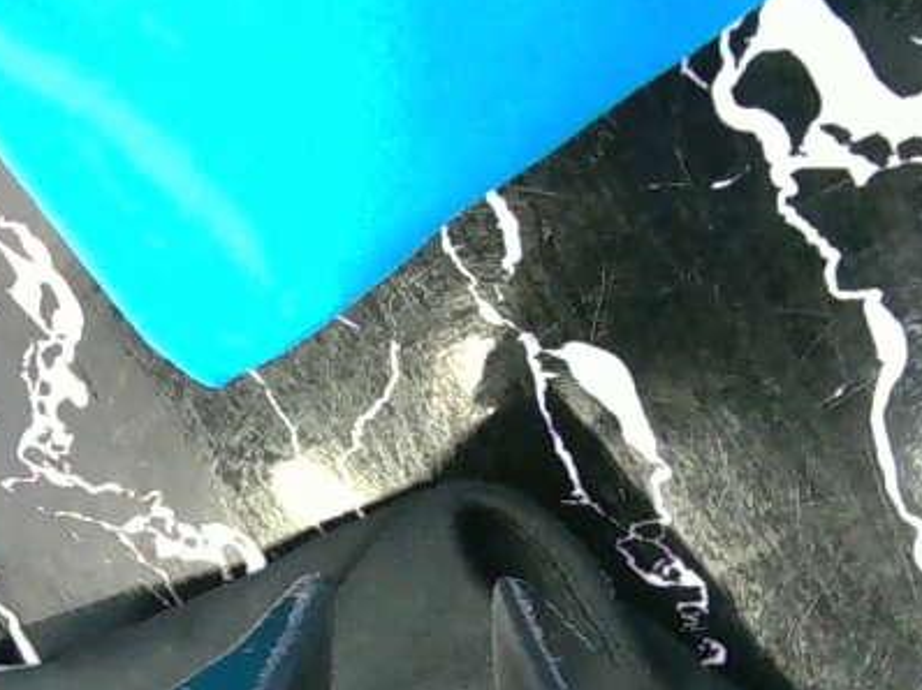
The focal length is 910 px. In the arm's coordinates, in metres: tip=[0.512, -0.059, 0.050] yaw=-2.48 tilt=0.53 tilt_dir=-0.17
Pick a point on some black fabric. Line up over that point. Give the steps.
Black fabric: at (394, 536)
Going straight down, the gripper lands at: (478, 500)
Error right in the image ≈ -0.019 m
Error up in the image ≈ -0.013 m
Image right, in the arm's axes = (cos(yaw), sin(yaw)) = (cos(-2.48), sin(-2.48)) = (-0.789, -0.614)
Image up, in the arm's axes = (-sin(yaw), cos(yaw)) = (0.614, -0.789)
Move = error right · image right + error up · image up = -0.019 · (-0.789, -0.614) + (-0.013) · (0.614, -0.789) = (0.007, 0.022) m
Target = tip + move = (0.512, -0.059) + (0.007, 0.022) = (0.519, -0.037) m
Distance to move = √(0.007² + 0.022²) = 0.023 m
Lined up to begin with (within 0.02 m)? 0.023 ≥ 0.02, so no
